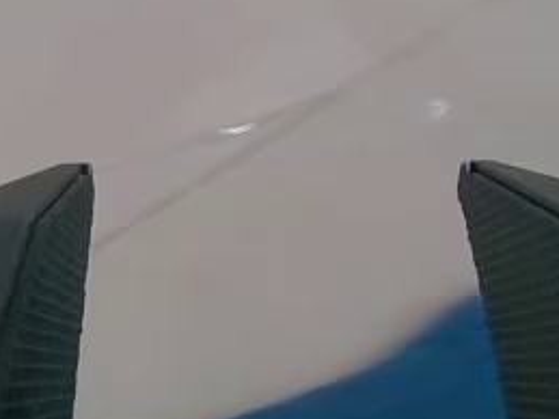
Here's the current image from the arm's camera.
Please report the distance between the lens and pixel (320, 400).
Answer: 7.4 inches
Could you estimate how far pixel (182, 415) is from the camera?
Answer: 7.2 inches
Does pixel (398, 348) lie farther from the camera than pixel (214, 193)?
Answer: No
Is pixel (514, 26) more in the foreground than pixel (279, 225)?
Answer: No
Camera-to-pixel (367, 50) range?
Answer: 11.0 inches
